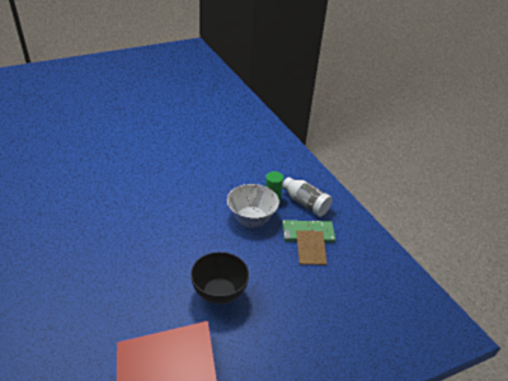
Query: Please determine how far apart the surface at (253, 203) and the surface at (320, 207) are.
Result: 15 centimetres
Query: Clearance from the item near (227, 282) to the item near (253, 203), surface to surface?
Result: 12 centimetres
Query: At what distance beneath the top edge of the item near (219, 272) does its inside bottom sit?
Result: 5 centimetres
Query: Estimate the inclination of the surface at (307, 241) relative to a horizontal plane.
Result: 10°
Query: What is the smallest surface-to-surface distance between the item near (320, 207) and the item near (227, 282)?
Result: 25 centimetres
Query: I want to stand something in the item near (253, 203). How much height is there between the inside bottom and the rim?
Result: 5 centimetres
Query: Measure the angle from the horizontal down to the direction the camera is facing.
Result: 39°
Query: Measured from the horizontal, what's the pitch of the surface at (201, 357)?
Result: 12°
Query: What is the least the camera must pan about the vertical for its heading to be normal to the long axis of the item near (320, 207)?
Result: 44°
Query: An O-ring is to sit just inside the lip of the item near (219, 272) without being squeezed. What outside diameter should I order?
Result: 10 centimetres
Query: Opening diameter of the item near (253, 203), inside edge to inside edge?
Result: 11 centimetres
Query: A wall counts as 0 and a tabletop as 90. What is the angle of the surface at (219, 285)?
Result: 88°
